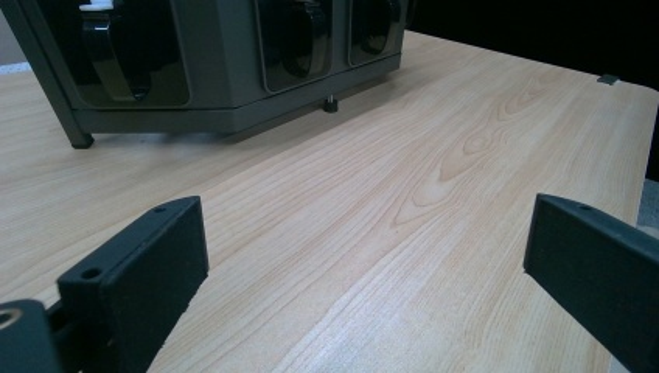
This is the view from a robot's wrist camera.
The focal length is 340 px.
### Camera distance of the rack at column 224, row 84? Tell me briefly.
From the lens, the rack at column 224, row 84 is about 27.1 cm away.

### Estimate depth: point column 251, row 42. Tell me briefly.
Point column 251, row 42 sits 27.2 cm from the camera.

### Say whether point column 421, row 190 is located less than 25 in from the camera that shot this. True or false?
True

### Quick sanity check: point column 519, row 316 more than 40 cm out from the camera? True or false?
False

